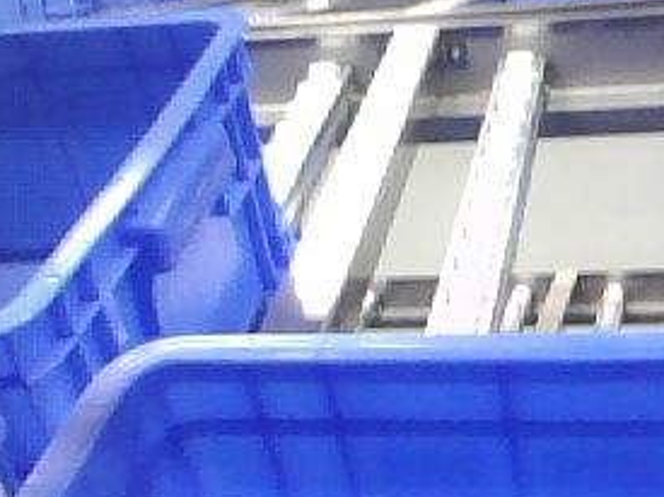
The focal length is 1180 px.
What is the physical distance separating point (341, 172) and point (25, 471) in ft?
1.403

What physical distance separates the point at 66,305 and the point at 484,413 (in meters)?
0.185

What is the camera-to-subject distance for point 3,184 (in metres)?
0.813

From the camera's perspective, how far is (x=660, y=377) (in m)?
0.385

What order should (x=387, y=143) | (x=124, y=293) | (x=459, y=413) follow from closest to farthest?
1. (x=459, y=413)
2. (x=124, y=293)
3. (x=387, y=143)

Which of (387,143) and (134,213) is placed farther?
(387,143)

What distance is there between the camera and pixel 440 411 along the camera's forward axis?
41.6cm

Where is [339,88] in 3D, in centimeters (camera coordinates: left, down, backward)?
(-0.7, -13.5, -102.0)

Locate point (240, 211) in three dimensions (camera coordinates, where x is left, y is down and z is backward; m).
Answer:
(0.052, -0.021, -0.699)

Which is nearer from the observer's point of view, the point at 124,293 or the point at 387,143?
the point at 124,293

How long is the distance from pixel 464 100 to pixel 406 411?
25.63 inches

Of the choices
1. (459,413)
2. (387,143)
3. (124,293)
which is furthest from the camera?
(387,143)

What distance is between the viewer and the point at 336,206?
811mm

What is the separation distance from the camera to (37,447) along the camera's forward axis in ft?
1.586

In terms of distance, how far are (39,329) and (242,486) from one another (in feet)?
0.335

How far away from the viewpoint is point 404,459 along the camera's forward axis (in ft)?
1.423

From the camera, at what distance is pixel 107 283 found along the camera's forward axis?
53.0 cm

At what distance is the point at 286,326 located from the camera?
2.278 ft

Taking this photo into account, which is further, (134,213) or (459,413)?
(134,213)

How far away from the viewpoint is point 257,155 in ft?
2.349

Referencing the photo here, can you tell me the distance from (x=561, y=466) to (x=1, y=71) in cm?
48.1

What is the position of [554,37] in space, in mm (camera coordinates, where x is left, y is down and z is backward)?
(-189, -180, -1008)

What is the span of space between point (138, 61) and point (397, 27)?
354mm
